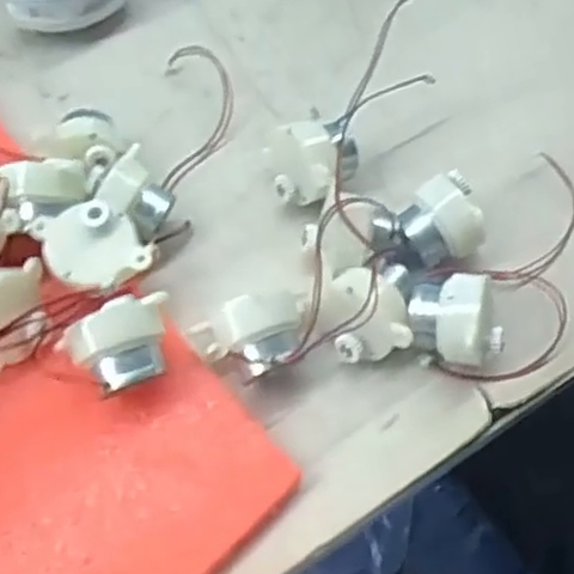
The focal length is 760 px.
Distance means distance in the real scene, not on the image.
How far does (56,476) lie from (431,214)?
6.21 inches

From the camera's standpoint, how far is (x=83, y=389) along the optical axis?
0.26 meters

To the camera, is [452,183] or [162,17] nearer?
[452,183]

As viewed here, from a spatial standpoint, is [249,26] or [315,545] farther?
[249,26]

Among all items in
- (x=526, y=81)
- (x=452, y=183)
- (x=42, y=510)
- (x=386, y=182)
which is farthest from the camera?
(x=526, y=81)

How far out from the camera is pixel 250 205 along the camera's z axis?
316 millimetres

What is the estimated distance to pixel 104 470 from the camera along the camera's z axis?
24.8cm

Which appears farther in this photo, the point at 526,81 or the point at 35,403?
the point at 526,81

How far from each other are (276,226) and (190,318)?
53mm

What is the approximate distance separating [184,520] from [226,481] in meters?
0.02

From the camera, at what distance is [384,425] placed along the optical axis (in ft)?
0.86

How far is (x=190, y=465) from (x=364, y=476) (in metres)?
0.06

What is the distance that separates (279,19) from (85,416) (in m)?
0.21

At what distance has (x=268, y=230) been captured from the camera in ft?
1.01

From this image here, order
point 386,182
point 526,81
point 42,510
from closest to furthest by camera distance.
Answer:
point 42,510 < point 386,182 < point 526,81

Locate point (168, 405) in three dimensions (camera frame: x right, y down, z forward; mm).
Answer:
(-40, 40, 259)

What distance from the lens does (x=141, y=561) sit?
235 mm

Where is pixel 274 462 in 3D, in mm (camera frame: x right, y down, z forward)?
(-4, 58, 251)

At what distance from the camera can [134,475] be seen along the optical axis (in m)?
0.25

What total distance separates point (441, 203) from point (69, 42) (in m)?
0.19

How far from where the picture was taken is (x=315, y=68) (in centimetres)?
34.1

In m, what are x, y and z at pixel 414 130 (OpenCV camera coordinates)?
(0.055, -0.068, 0.331)

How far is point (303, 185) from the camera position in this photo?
0.30m
